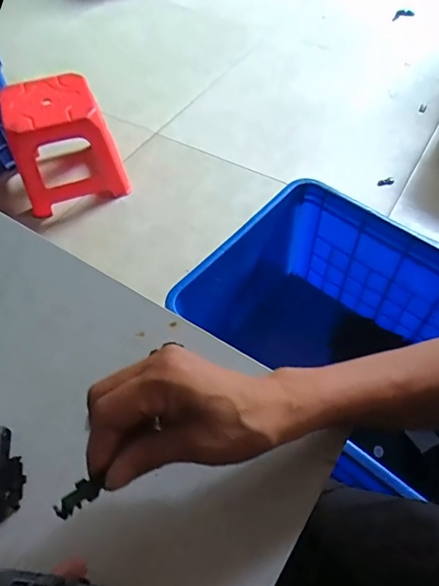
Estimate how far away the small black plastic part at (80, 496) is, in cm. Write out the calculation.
Edges: (55, 514), (102, 481)
Actual span ≈ 3.0 cm
Apparent span = sqrt((102 - 55)^2 + (514 - 481)^2) = 57 px
Focal length ≈ 440 px
Distance from the camera = focal length * actual span / apparent span = 440 * 3.0 / 57 = 23.2 cm
